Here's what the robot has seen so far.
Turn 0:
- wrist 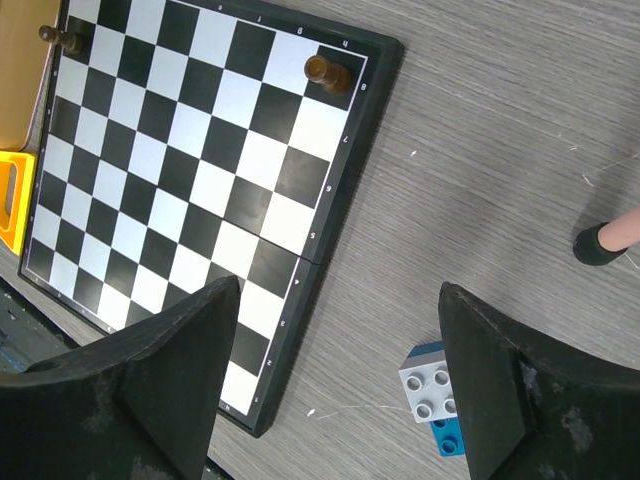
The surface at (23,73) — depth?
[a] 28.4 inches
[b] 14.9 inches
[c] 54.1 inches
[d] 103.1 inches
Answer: b
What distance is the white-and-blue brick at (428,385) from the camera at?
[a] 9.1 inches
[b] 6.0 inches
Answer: a
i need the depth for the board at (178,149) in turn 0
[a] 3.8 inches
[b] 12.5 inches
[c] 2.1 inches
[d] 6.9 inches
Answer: b
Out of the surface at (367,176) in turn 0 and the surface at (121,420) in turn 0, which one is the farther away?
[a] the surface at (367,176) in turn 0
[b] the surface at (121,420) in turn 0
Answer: a
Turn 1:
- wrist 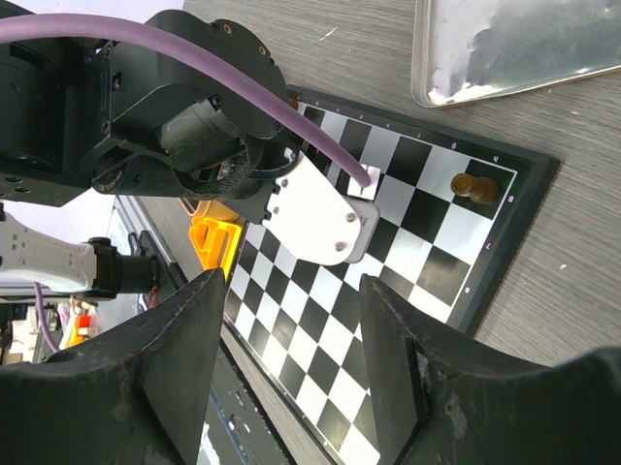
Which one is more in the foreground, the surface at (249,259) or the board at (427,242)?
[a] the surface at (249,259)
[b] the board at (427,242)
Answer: b
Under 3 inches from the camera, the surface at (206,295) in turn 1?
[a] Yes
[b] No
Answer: b
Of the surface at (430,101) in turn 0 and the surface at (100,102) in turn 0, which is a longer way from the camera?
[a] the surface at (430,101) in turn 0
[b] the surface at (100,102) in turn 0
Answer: b
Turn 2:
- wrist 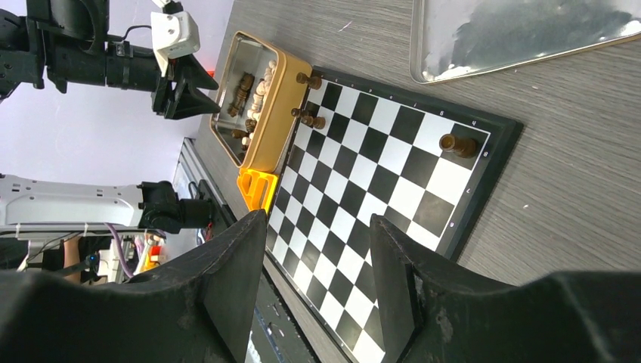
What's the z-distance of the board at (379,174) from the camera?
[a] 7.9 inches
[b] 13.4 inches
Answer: b
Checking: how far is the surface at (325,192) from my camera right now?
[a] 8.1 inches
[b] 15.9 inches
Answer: b
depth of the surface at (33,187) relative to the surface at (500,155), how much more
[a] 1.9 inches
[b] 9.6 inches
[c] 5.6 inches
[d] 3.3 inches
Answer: b
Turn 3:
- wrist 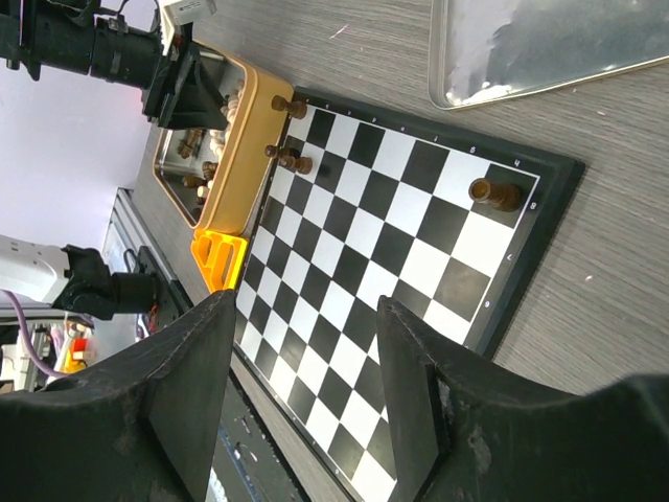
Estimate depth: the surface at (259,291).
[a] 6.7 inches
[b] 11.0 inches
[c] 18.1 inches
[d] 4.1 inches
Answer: c
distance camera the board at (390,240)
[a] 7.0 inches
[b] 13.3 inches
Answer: b
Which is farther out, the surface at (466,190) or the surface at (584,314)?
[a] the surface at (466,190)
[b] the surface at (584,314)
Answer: a
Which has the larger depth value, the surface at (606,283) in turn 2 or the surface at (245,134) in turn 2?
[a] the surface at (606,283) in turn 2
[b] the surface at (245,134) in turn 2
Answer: b
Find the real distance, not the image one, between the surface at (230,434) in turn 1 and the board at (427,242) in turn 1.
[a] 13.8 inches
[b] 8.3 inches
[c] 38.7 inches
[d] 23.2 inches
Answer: a
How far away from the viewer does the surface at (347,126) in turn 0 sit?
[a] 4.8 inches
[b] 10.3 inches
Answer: b
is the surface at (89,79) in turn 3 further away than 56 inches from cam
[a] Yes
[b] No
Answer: b
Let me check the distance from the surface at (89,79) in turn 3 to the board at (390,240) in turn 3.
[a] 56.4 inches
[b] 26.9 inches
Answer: b
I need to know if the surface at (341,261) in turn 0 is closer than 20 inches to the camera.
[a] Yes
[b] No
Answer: a
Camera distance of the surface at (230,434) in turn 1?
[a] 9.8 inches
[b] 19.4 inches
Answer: b
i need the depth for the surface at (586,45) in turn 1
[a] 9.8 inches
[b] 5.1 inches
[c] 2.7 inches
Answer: a
